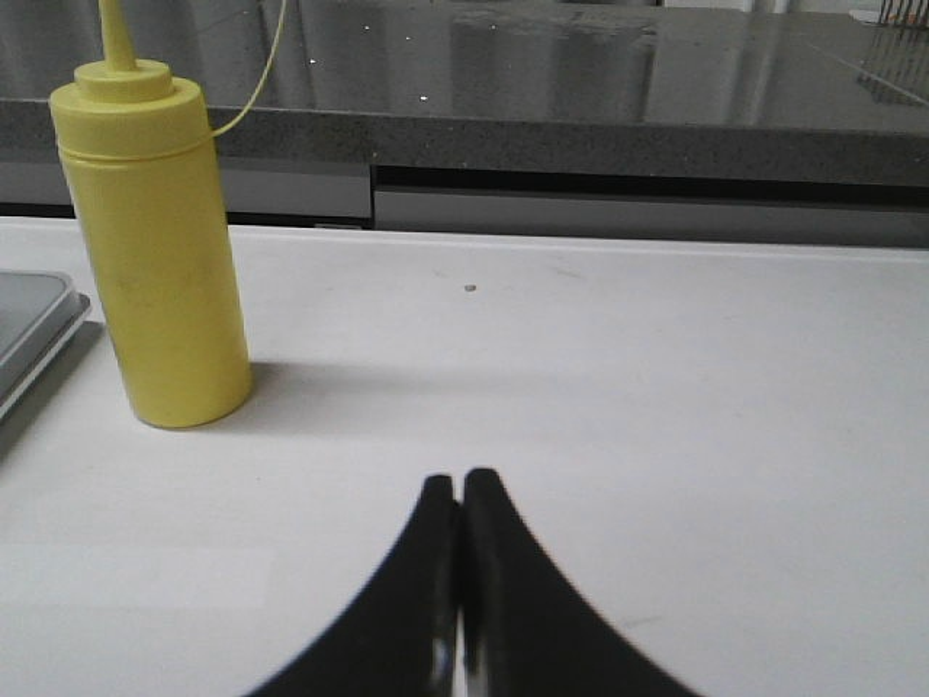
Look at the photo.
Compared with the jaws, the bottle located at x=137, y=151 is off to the left.
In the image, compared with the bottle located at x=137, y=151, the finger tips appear lower.
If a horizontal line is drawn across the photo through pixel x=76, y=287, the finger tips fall below it.
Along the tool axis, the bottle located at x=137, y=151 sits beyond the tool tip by 7.8 inches.
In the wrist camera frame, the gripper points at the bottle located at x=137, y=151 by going up.
